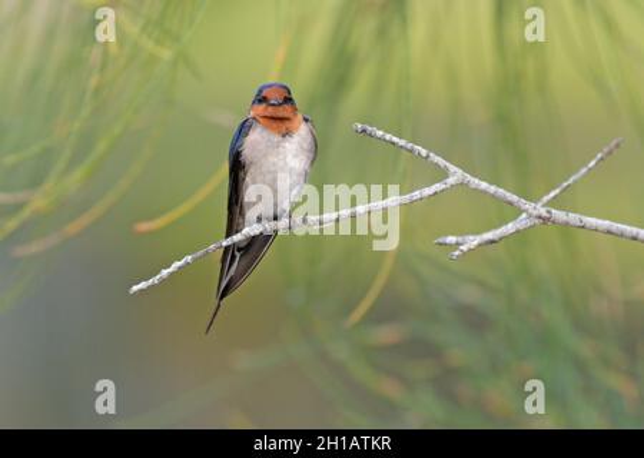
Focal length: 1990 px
Question: Can u tell how long the grey twig at (x=523, y=218) is
I need it in cm.
Answer: about 9.4 cm

Question: Length of the perched bird at (x=266, y=166), in cm?
Answer: about 16.2 cm

Question: What gripper opening do I need for the perched bird at (x=266, y=166), in cm?
Answer: about 4.8 cm

